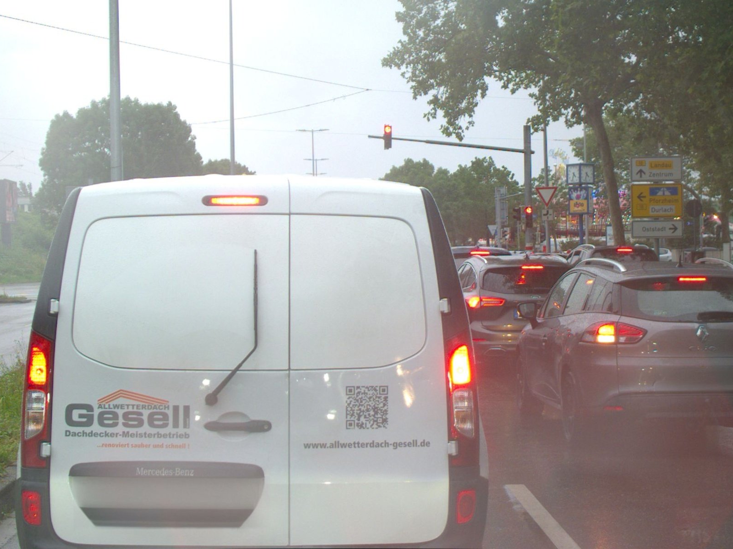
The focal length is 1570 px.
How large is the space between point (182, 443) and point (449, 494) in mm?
952

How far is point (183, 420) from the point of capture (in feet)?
18.0

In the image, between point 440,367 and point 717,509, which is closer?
point 440,367

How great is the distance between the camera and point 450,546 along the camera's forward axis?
552cm

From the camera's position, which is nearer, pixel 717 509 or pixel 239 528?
pixel 239 528

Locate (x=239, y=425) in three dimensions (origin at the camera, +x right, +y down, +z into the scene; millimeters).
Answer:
(-442, 523, 5460)

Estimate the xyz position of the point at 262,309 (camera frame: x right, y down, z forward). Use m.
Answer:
(-0.36, 0.12, 5.45)

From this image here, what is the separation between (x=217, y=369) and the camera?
5.49 meters

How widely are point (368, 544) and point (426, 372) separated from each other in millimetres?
630

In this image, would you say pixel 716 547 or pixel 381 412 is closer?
pixel 381 412

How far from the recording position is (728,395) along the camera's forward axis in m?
11.4

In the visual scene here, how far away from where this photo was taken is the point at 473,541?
555 centimetres

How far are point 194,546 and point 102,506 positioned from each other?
0.36 meters

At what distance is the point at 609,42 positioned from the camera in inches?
1503

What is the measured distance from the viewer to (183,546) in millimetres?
5433

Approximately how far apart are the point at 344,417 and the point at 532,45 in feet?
133

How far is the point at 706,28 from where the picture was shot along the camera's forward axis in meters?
33.2

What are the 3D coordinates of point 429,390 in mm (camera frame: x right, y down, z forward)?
(218, 402, 5501)

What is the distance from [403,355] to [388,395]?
153 millimetres

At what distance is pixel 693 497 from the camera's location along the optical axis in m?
11.3

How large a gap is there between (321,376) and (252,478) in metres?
0.43
